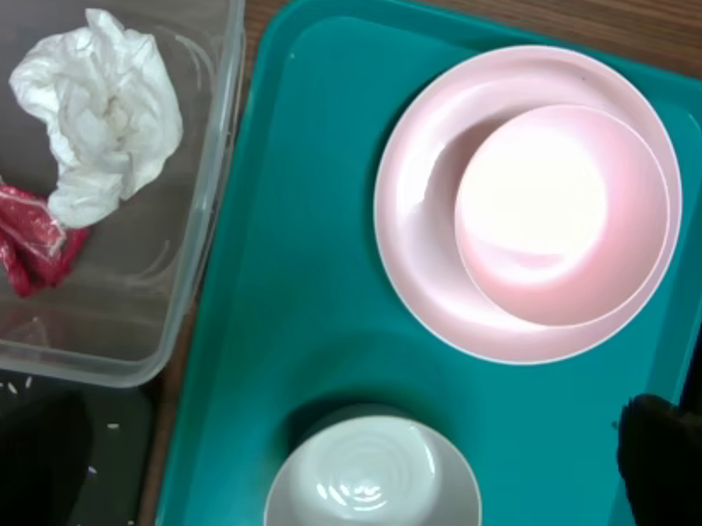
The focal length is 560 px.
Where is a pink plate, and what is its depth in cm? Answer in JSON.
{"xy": [523, 77], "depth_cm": 32.1}
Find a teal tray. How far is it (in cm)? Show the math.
Location: (312, 344)
Endpoints: (215, 245), (689, 359)
Span in the image = √((689 − 215)² + (359 − 245)²) = 488 px
True span ≈ 30.2 cm
Depth = focal length × true span ÷ span in the image = 560 × 30.2 ÷ 488 = 34.7 cm
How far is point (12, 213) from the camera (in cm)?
28.6
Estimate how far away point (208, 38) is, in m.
0.310
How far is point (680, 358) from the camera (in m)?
0.349
